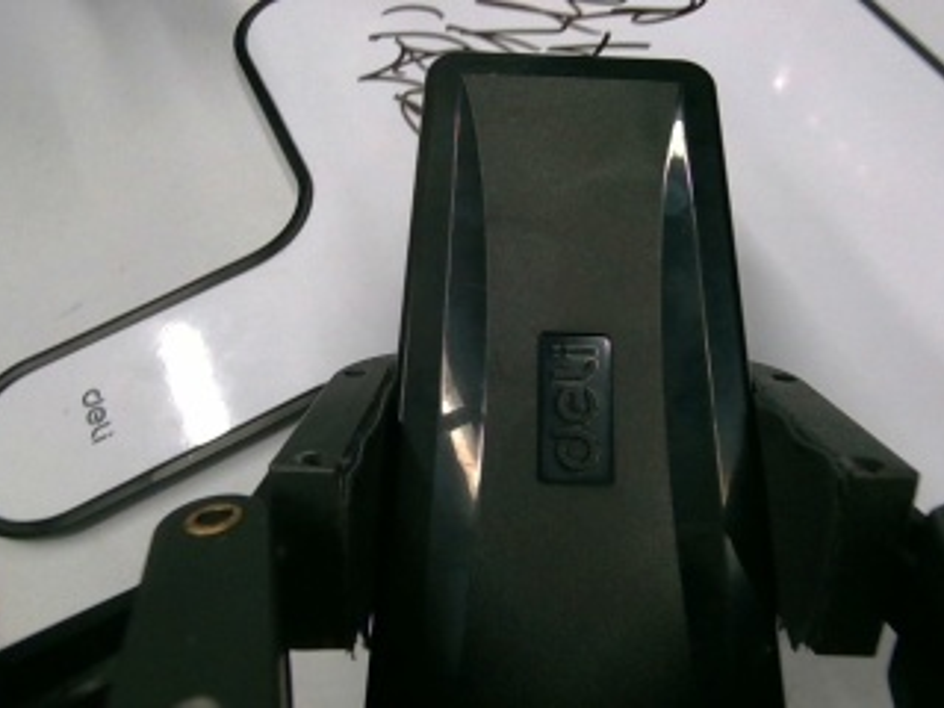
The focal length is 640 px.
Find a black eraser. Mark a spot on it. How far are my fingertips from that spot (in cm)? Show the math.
Where the fingertips would meet: at (545, 391), depth ≈ 11.2 cm
Black eraser: at (564, 370), depth ≈ 7.8 cm
Ahead = object depth - fingertip depth = 7.8 - 11.2 = -3.4 cm
Right of the fingertips ≈ 0.0 cm
Down from the fingertips ≈ -0.5 cm
Total distance = √(ahead² + right² + down²) = √((-3.4)² + 0.0² + (-0.5)²) = 3.4 cm
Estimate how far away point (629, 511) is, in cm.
7.3
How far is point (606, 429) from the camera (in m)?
0.076
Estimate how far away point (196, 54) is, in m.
0.186
